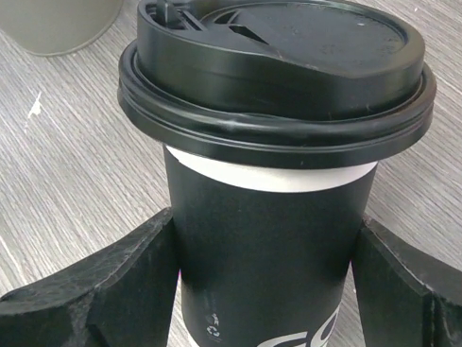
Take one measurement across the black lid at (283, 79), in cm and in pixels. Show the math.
Physical size ≈ 7.9 cm
Edges: (120, 70), (435, 89)
Apparent size = √((435 − 120)² + (89 − 70)²) = 316 px
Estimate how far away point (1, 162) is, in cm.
30.6
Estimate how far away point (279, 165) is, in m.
0.087
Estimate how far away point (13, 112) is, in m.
0.322
